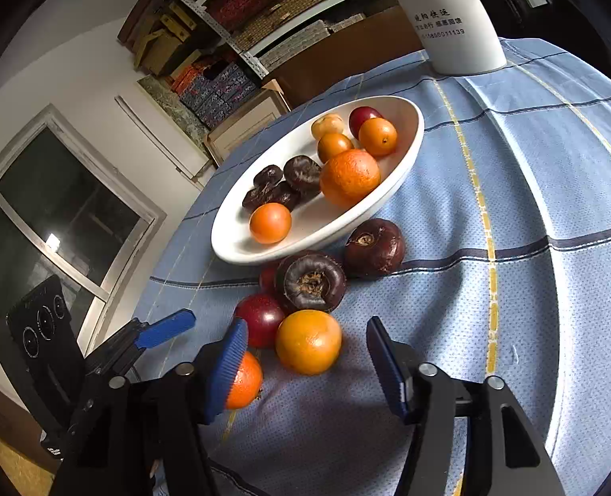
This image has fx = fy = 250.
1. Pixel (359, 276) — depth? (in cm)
15.0 cm
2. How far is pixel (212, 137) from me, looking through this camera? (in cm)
138.1 cm
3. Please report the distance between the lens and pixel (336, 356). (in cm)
11.9 cm
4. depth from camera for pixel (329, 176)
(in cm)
17.1 cm
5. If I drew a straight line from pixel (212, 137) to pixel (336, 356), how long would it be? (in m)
1.595 m
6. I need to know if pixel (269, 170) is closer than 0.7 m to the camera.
yes
